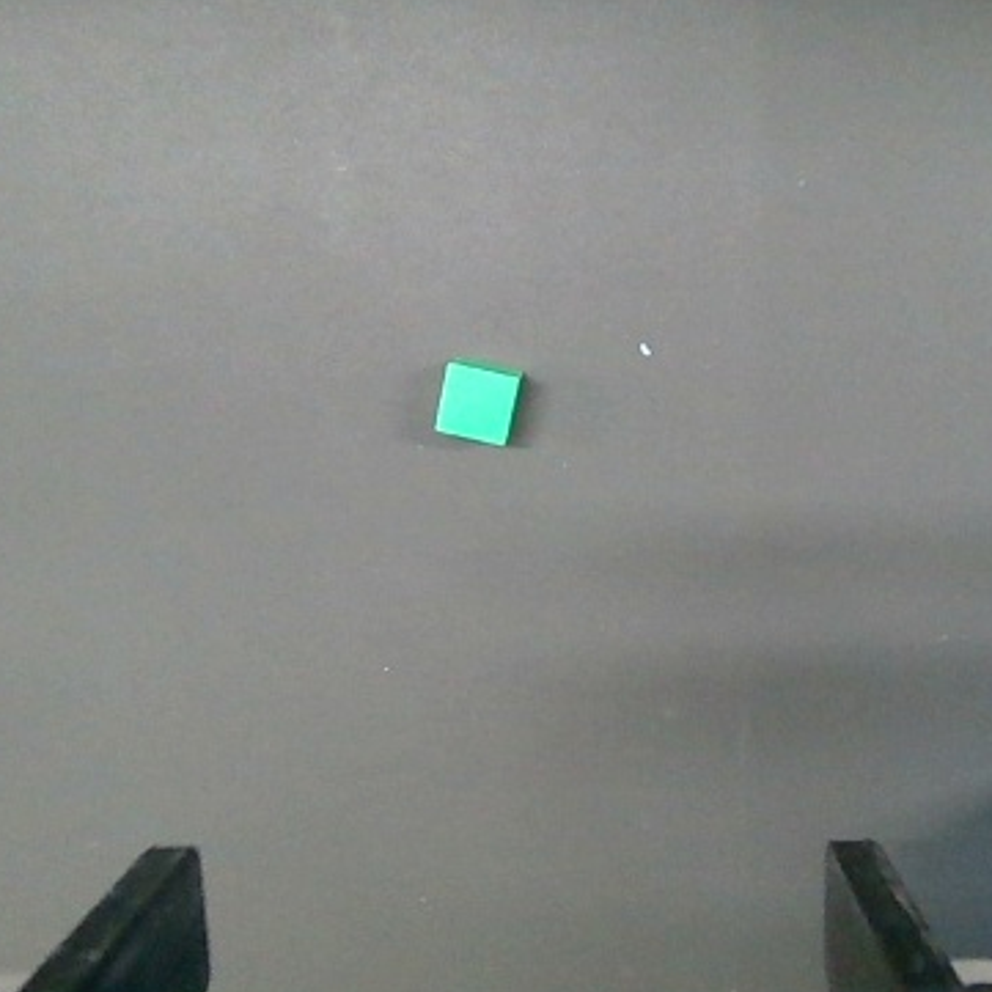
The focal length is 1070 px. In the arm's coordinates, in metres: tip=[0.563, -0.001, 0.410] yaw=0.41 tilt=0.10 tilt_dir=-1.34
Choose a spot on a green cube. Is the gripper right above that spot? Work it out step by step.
Green cube: pixel (476, 410)
Where the gripper would land: (579, 488)
Error right in the picture ≈ -0.051 m
Error up in the picture ≈ 0.044 m
Picture right, in the arm's axes = (cos(yaw), sin(yaw)) = (cos(0.41), sin(0.41)) = (0.917, 0.399)
Picture up, in the arm's axes = (-sin(yaw), cos(yaw)) = (-0.399, 0.917)
Move = error right × picture right + error up × picture up = -0.051 × (0.917, 0.399) + 0.044 × (-0.399, 0.917) = (-0.064, 0.020) m
New position = tip + move = (0.563, -0.001) + (-0.064, 0.020) = (0.499, 0.019) m
Distance to move = √((-0.064)² + 0.020²) = 0.067 m
Lined up (within 0.02 m)? 0.067 ≥ 0.02, so no
